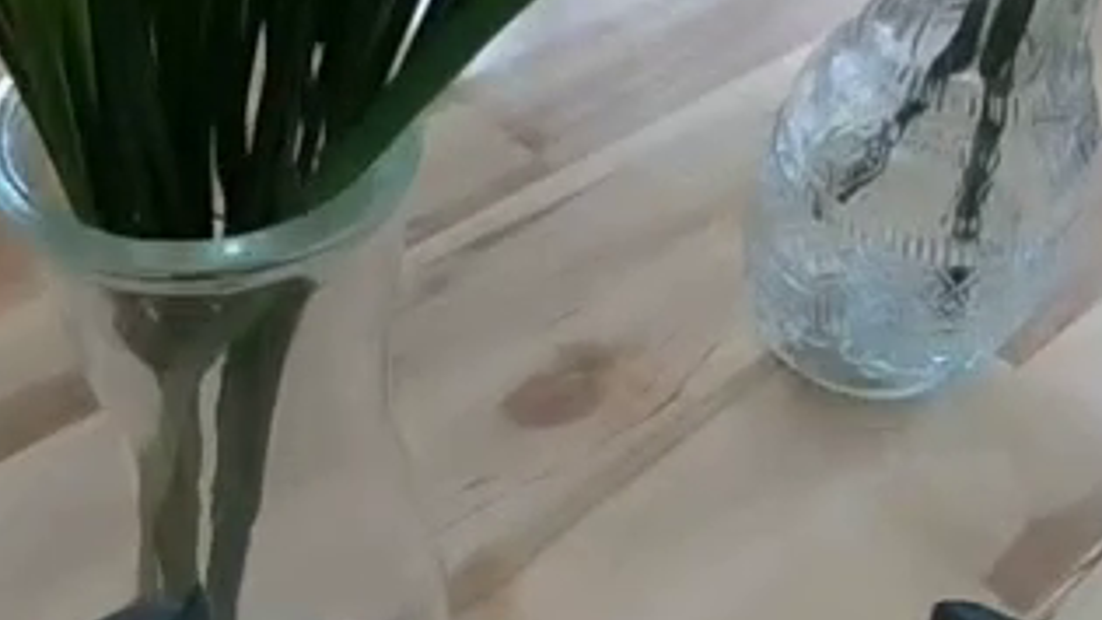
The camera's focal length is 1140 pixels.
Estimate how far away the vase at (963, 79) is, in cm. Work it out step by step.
True span ≈ 6.1 cm
Endpoints: (832, 31), (1101, 131)
Span in the image = sqrt((1101 - 832)^2 + (131 - 31)^2) = 287 px
Depth = focal length * true span / span in the image = 1140 * 6.1 / 287 = 24.2 cm
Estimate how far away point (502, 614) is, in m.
0.247
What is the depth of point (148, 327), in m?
0.118
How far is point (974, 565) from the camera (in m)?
0.259
